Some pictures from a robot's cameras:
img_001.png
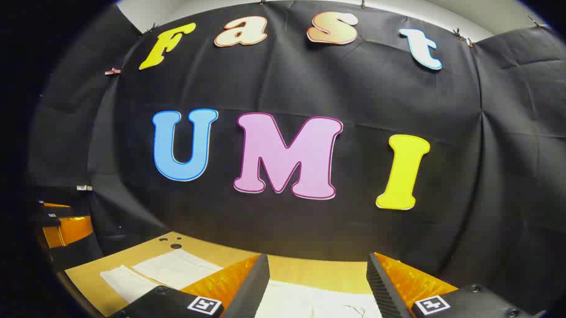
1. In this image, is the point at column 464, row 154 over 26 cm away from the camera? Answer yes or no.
yes
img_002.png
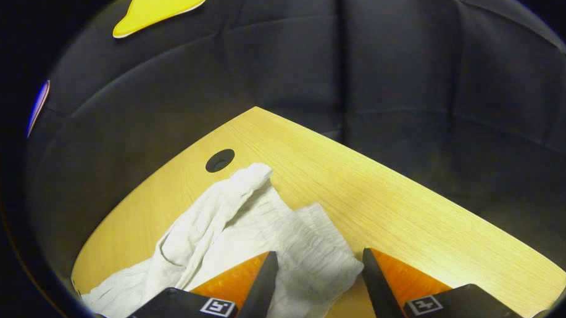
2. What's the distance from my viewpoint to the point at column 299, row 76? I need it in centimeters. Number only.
47.8
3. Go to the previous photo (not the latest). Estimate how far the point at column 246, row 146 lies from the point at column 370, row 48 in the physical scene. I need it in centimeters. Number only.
61.7
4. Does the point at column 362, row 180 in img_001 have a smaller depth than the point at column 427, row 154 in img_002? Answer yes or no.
no
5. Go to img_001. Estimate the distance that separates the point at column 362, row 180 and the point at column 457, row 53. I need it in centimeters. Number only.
88.7
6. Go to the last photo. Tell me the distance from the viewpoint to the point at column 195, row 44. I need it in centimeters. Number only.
28.4
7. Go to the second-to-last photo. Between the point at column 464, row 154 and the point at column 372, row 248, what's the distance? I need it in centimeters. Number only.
57.9
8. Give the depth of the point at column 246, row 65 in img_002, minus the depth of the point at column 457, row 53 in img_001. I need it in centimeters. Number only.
-13.8
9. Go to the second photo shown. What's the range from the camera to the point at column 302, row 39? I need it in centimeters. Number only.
40.3
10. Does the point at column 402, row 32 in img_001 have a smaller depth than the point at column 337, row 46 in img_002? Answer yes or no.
no
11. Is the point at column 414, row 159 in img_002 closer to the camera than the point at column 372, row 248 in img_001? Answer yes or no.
yes
